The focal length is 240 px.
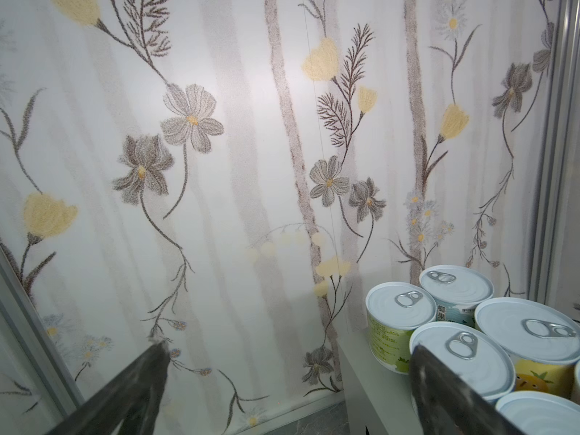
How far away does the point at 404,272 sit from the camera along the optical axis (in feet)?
2.112

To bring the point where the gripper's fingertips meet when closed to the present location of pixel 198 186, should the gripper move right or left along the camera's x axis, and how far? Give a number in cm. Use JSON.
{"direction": "left", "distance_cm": 17.5}

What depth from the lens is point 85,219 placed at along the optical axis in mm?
423

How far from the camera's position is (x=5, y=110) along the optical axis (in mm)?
361

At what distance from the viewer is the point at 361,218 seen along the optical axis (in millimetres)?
576

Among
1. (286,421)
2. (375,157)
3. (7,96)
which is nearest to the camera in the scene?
(7,96)

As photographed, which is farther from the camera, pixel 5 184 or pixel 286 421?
pixel 286 421

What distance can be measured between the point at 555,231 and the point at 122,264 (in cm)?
107.1

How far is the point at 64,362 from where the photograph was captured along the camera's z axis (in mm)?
466

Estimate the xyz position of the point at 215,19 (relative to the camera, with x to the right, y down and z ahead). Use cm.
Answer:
(-12.8, -31.6, 40.9)

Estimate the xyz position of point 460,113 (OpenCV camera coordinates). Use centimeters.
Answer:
(39.8, -22.8, 57.1)

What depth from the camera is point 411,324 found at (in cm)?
25.5

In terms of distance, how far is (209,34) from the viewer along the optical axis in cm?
41.1

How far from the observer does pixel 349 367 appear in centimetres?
30.3

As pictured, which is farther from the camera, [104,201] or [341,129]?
[341,129]

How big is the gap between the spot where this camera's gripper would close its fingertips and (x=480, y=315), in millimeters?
253

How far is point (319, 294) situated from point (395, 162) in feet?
1.118

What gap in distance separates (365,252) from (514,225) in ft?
1.524

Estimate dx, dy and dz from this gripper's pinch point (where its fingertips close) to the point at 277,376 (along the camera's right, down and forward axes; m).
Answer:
(-0.029, 0.322, 0.516)

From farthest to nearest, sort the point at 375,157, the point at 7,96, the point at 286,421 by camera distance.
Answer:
the point at 286,421 > the point at 375,157 > the point at 7,96

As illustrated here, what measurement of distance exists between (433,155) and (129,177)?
651 millimetres

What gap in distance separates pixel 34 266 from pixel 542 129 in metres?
1.160

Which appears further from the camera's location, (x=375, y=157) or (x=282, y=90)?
(x=375, y=157)

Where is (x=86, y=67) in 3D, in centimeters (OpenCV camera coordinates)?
(-32.3, -22.1, 37.7)

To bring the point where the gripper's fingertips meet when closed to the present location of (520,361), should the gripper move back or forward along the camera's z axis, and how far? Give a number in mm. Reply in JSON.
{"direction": "forward", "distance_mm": 112}

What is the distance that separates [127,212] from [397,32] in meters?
0.622

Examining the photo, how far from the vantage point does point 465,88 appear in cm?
55.9
